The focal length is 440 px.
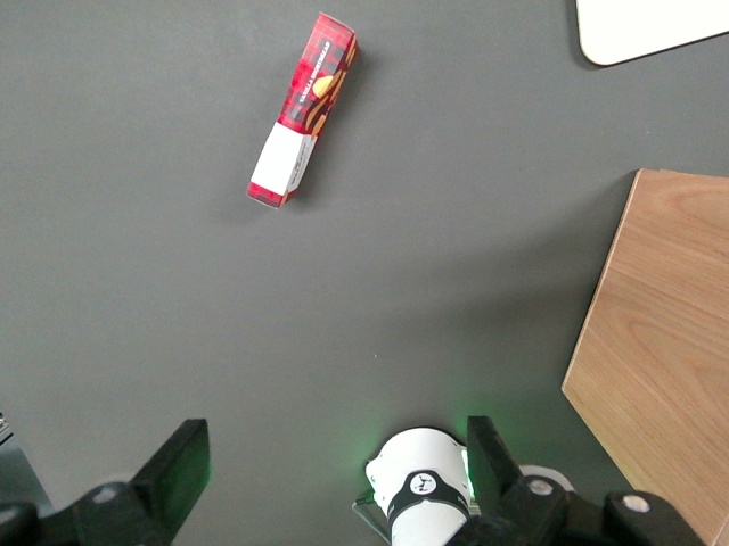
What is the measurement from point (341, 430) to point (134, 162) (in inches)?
20.09

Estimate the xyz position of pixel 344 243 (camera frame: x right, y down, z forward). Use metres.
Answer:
(-0.033, -0.050, 0.629)

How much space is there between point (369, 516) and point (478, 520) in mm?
796

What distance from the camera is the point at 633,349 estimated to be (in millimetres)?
541

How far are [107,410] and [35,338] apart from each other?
15.7cm

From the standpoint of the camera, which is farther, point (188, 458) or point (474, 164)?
point (474, 164)

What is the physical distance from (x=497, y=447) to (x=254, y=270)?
0.560 metres

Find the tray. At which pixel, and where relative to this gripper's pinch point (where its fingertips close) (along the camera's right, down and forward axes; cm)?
(638, 29), offset (34.3, -35.8, 37.4)

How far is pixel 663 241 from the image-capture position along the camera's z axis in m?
0.522

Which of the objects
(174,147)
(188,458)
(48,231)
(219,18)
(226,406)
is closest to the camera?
(188,458)

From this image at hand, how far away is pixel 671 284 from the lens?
496 millimetres

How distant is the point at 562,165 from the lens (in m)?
0.593

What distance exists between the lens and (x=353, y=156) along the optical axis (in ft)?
1.939

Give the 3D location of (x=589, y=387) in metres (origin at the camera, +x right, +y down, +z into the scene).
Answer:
(0.313, 0.153, 0.620)

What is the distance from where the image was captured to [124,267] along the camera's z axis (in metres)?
0.643

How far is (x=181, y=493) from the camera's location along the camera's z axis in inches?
4.97

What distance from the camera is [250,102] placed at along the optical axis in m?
0.571

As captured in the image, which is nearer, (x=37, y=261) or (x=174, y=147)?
(x=174, y=147)

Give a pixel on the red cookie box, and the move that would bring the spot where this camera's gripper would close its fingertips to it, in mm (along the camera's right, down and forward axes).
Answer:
[302, 110], offset (-59, -235, 314)
